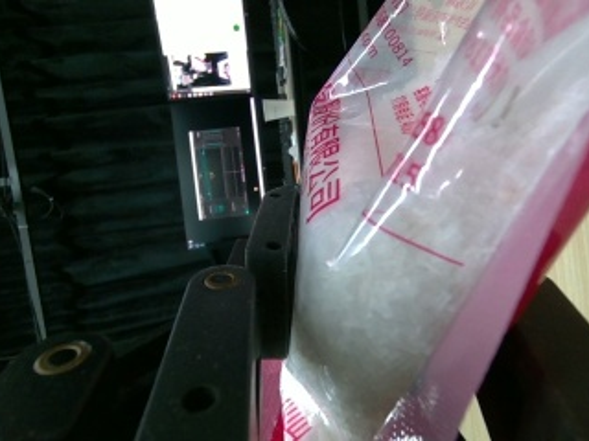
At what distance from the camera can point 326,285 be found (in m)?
0.079

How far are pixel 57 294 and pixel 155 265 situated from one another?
643 millimetres

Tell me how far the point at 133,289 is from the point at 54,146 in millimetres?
941

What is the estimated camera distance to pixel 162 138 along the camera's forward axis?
7.627 ft

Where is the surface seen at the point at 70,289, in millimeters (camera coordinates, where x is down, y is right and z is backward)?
(420, -1351, -2528)

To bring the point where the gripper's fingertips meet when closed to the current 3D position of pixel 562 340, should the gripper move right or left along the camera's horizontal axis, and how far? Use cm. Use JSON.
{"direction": "right", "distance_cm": 2.2}

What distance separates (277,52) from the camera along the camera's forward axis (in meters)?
1.512

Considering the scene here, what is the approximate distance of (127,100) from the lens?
230.9 cm

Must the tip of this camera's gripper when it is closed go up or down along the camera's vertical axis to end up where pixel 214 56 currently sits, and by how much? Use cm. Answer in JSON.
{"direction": "up", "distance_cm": 68.7}

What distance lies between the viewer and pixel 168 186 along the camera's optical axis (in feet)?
7.768

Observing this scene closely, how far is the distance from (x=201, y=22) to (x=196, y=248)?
990mm

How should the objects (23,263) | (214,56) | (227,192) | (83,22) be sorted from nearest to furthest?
(214,56)
(227,192)
(83,22)
(23,263)

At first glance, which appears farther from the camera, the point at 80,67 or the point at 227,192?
the point at 80,67

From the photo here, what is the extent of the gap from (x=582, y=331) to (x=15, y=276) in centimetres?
304.2

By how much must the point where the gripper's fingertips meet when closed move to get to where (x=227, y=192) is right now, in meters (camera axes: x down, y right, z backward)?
(-0.133, -0.321, -1.749)

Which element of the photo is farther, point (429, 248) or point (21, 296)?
point (21, 296)

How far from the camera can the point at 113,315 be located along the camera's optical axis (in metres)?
2.533

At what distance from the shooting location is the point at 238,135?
1795mm

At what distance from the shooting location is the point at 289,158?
1561mm

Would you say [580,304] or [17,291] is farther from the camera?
[17,291]

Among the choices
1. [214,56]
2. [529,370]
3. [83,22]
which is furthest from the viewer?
[83,22]

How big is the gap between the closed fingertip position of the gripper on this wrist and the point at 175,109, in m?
1.839

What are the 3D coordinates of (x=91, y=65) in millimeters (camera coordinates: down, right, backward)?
(-863, -1121, -2295)

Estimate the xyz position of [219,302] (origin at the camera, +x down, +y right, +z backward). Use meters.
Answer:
(0.014, -0.013, -0.070)

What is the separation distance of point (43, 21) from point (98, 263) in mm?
1381

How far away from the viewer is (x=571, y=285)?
278 millimetres

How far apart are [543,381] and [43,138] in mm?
2793
